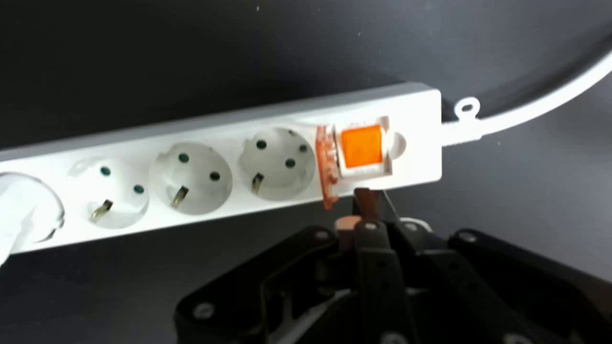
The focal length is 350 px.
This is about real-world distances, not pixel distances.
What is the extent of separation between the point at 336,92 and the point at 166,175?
10.1 cm

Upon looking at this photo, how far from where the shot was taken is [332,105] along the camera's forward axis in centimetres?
17.1

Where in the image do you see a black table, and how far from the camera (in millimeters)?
[143, 58], 184 millimeters

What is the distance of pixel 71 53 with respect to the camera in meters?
0.181

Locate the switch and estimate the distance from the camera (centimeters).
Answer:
(361,146), 17.2 centimeters

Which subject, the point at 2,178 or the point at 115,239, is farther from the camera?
the point at 115,239

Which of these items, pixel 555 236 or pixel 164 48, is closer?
pixel 164 48

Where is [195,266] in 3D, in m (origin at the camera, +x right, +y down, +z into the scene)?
(-0.075, 0.061, 0.233)

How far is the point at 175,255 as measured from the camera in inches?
9.00

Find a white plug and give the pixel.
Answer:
[12,210]

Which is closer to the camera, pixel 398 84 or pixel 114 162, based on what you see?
pixel 114 162

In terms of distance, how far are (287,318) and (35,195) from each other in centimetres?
13.7

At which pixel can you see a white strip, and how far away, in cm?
[234, 167], 17.4 cm

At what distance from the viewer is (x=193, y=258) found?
0.756 feet

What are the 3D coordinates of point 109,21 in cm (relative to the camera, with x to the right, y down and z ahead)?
(-10.0, -7.7, 17.7)

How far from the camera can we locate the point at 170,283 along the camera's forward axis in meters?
0.237

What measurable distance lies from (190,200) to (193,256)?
2.49 inches

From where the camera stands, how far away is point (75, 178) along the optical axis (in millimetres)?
169

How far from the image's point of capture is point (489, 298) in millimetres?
84

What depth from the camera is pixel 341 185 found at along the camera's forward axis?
179 mm

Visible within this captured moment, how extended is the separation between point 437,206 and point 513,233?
0.204 ft
